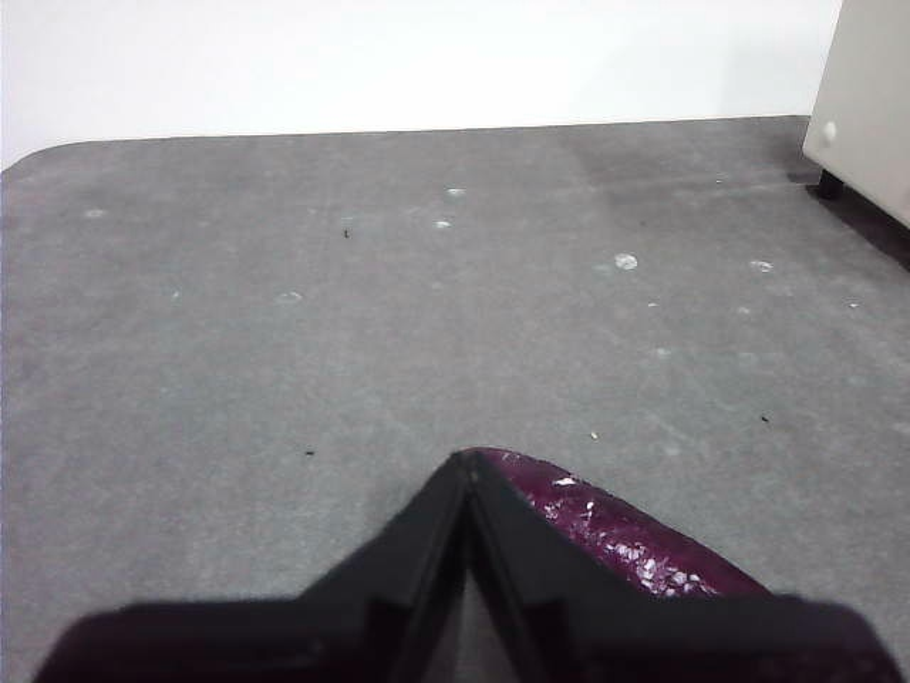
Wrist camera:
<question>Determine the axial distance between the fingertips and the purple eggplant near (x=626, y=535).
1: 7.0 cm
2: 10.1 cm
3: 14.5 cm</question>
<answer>1</answer>
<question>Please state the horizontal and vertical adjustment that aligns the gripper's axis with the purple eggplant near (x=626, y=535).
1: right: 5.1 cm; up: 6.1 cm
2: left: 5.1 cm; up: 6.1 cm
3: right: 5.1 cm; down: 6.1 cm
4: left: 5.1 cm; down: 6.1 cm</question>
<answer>3</answer>
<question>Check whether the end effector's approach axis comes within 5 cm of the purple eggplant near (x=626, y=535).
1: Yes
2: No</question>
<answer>2</answer>
